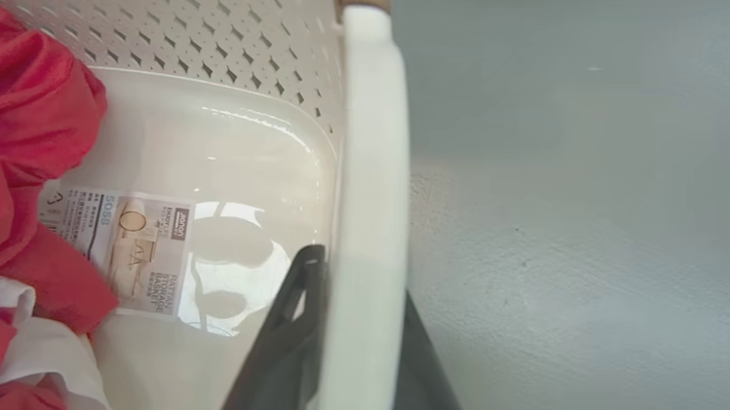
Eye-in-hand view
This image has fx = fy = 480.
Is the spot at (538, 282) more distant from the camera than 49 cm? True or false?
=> false
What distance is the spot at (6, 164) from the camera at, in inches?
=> Somewhere near 7.1 in.
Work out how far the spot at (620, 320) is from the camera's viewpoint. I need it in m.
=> I'd estimate 0.205 m.
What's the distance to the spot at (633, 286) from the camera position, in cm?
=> Close to 20.7 cm.
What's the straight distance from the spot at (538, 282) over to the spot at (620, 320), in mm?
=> Straight line: 37 mm.
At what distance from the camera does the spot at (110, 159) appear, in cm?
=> About 23.9 cm.
